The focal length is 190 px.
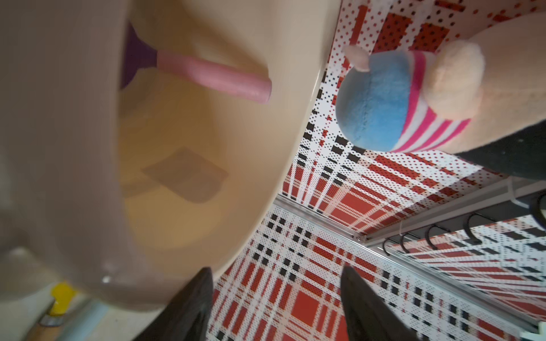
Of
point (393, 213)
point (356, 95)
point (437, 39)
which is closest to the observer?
point (356, 95)

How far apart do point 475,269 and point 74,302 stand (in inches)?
30.95

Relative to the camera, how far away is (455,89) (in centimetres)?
10.4

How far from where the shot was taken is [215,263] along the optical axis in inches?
4.99

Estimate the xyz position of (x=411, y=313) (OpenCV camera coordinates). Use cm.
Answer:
(41.8, 41.9, 58.9)

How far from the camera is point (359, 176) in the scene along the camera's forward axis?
0.414 m

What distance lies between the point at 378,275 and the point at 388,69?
0.698 m

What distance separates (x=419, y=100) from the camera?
4.66 inches

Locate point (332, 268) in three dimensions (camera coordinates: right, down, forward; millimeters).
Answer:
(191, 316, 646)

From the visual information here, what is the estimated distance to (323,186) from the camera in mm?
528

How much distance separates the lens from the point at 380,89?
0.413 ft

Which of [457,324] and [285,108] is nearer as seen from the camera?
[285,108]

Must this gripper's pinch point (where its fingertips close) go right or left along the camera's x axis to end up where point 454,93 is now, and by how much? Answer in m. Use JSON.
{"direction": "right", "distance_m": 0.098}

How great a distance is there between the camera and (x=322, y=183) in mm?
520

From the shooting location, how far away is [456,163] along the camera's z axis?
27.0 cm

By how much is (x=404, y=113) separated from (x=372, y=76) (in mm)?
31

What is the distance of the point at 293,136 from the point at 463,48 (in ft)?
0.467

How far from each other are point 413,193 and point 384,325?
37.9cm

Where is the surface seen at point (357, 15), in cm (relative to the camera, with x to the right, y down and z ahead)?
(8.5, -14.9, 20.0)

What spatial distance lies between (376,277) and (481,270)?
260mm

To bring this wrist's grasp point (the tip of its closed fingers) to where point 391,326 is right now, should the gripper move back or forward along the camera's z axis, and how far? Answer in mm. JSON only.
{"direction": "back", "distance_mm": 34}

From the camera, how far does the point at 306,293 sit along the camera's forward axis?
24.29 inches

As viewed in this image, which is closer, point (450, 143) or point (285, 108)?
point (450, 143)

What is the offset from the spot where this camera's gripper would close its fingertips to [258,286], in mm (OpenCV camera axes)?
(-58, 311, 533)

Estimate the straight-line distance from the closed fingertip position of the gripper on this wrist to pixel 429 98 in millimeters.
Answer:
129

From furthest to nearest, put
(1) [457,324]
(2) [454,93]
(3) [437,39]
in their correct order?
(1) [457,324], (3) [437,39], (2) [454,93]

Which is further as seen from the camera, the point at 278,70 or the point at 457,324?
the point at 457,324
